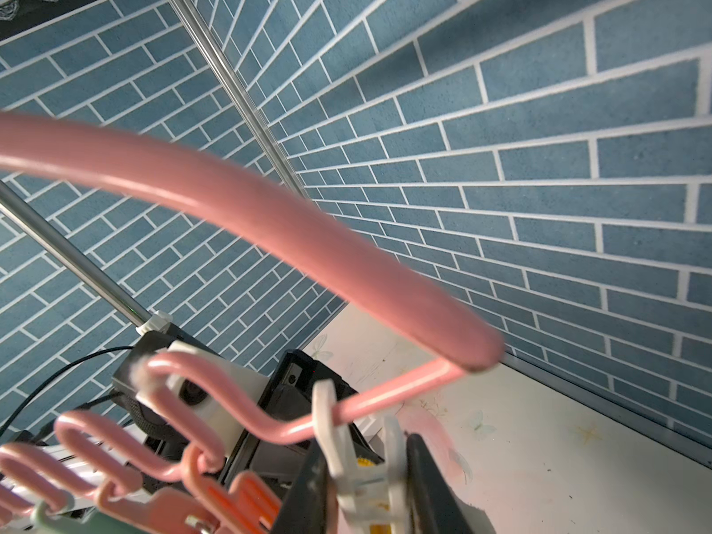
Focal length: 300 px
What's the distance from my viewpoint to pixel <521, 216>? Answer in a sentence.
The depth at pixel <521, 216> is 13.8 in.
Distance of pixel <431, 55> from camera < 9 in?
No.
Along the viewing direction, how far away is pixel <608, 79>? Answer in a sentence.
Relative to the camera, pixel <608, 79> sits at a depth of 8.7 in.
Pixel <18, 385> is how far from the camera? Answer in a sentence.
Looking through the camera, pixel <18, 385> is about 24.3 in away.
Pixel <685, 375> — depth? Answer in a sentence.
The estimated depth of pixel <685, 375> from the camera is 12.6 in.
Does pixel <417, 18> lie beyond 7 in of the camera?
Yes.
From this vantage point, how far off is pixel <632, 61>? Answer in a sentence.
From the viewpoint of this photo, pixel <632, 61> is 8.1 in away.
